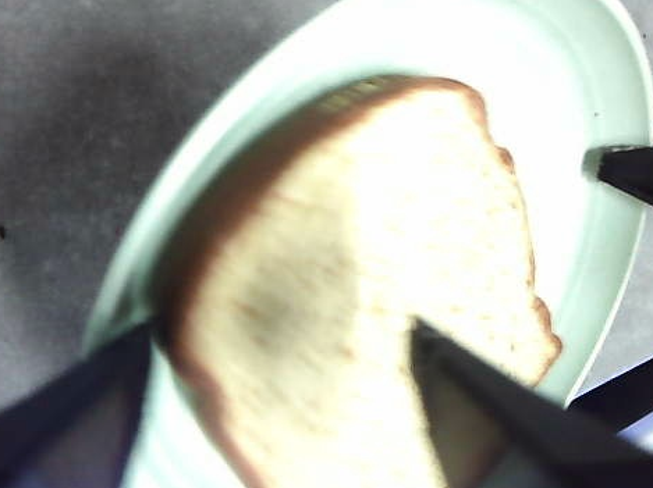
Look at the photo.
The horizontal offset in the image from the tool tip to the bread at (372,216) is 0.021 m right.
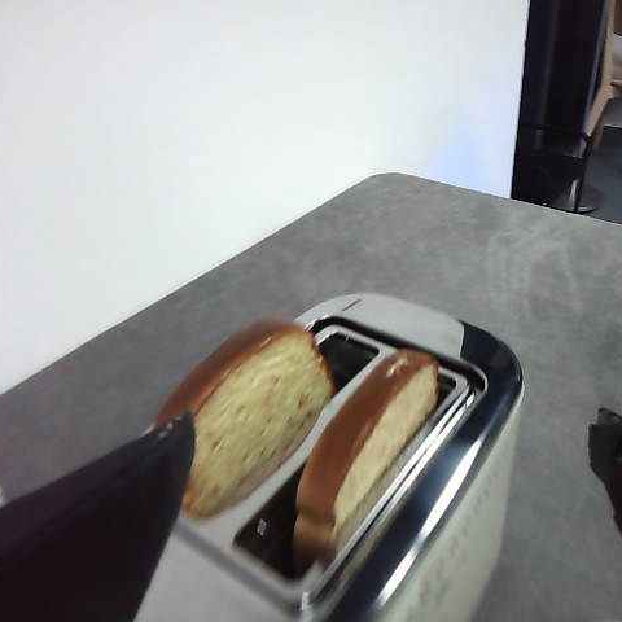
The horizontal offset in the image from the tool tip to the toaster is 0.009 m right.
